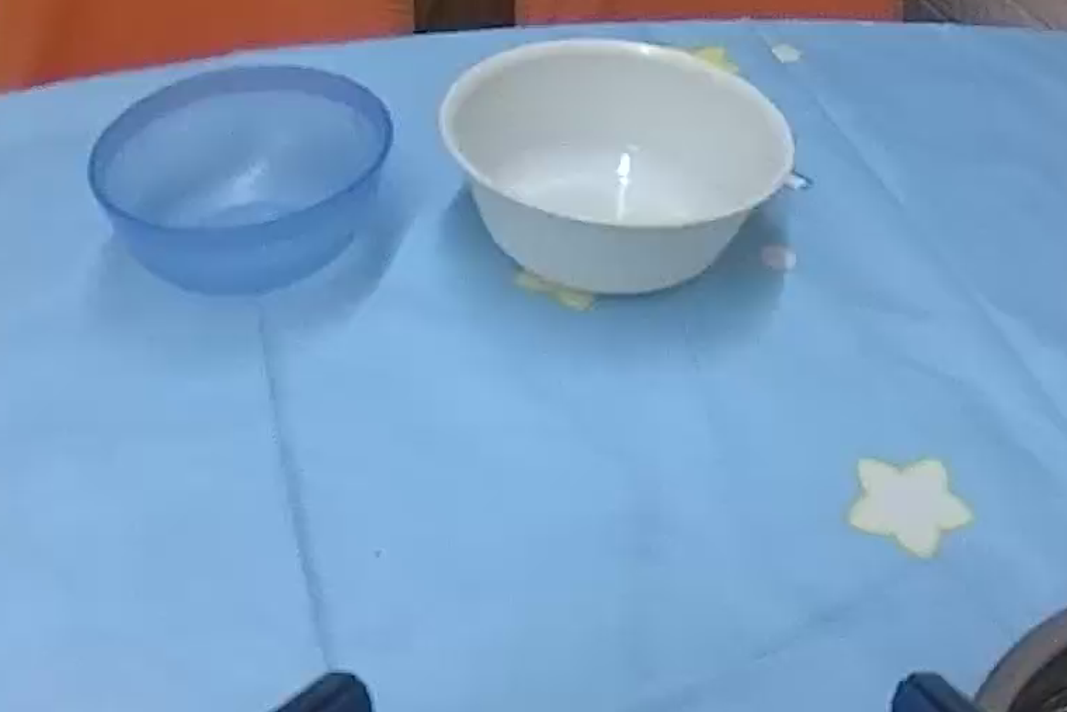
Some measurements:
* **estimated width of the white bowl @ (618,163):** 0.11 m
* **the white bowl @ (618,163) camera distance:** 0.38 m
* **distance from camera to the blue bowl @ (243,176):** 0.36 m
